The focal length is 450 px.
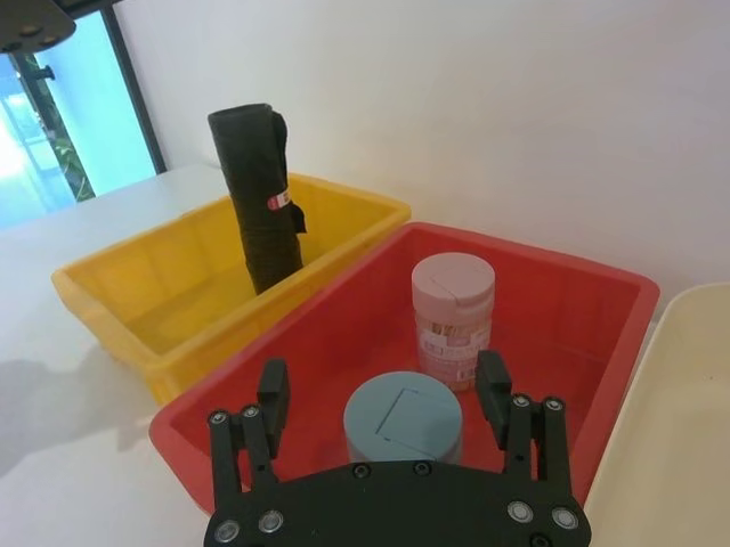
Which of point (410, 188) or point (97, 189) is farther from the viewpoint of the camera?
point (97, 189)

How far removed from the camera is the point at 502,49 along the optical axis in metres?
0.333

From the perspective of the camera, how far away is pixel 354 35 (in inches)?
16.46

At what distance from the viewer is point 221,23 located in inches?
21.39

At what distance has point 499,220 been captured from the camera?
0.402 metres

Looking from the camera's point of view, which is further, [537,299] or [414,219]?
[414,219]

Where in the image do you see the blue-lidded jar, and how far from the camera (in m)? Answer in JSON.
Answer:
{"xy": [402, 416], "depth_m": 0.183}

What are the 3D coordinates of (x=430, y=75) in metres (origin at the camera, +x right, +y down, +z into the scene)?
(0.055, -0.170, 0.383)

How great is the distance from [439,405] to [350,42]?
14.48 inches

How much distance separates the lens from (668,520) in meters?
0.219

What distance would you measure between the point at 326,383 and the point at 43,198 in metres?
2.589

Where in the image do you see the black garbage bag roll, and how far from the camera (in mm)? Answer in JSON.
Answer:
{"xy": [257, 194], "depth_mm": 344}

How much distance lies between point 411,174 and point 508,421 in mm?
336

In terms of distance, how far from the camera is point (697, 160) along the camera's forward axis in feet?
0.933

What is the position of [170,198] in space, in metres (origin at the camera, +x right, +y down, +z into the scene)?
(-0.272, -0.104, 0.619)

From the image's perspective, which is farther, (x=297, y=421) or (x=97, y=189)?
(x=97, y=189)

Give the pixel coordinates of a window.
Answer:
[51,127]

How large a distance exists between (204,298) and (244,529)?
0.334 metres

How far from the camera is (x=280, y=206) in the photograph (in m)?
0.355

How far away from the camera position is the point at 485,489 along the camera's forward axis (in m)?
0.107
